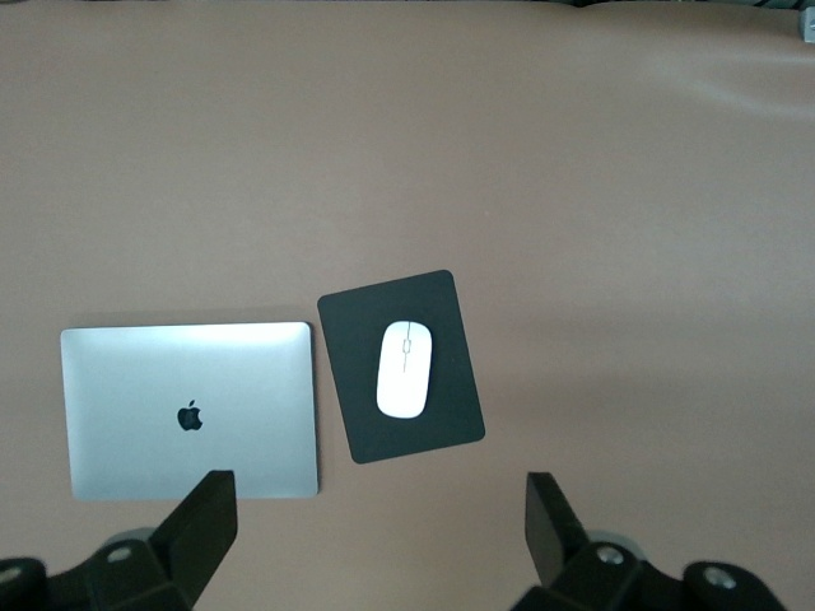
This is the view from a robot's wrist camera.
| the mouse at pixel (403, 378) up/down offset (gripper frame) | 50 millimeters down |
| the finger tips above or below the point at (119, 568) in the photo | above |
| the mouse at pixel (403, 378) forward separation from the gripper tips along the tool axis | 399 millimeters |
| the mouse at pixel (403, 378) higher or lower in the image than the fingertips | higher |
